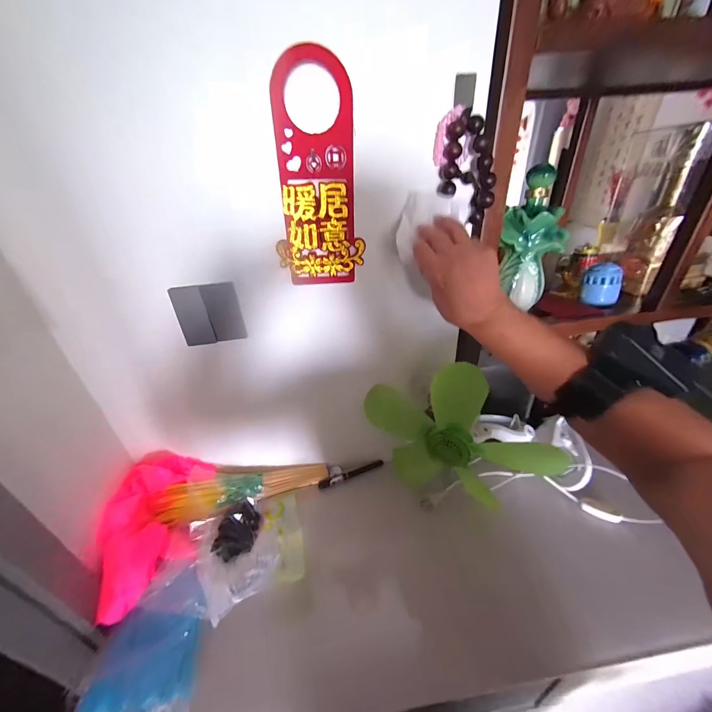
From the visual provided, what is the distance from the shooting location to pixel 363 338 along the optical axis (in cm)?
50.4

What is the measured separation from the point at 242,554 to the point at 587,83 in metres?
1.098

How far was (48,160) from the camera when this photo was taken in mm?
360

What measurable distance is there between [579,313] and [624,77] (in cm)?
43.6

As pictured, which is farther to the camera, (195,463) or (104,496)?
(195,463)

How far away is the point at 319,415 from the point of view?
1.905 feet

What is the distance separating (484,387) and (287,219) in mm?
347

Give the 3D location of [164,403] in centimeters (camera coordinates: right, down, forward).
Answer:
(-31.5, 7.8, 50.1)

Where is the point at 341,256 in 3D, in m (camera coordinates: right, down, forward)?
(-0.020, -0.136, 0.417)

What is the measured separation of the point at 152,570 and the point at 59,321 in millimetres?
378

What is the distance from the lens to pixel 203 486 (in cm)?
55.0

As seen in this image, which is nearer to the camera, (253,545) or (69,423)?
(69,423)

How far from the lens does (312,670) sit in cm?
51.0

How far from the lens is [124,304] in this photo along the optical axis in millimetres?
416

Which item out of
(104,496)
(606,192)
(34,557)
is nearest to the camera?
(34,557)

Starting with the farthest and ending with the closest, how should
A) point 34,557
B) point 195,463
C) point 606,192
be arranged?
point 606,192, point 195,463, point 34,557

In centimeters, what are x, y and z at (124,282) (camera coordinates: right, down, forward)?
(-30.8, -9.8, 40.6)

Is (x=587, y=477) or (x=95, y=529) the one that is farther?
(x=587, y=477)

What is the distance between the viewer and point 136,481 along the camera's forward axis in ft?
1.697

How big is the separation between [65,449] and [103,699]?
11.88 inches

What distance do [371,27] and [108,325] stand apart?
63.2cm

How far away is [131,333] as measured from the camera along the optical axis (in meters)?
0.434

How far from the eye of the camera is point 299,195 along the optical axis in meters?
0.375
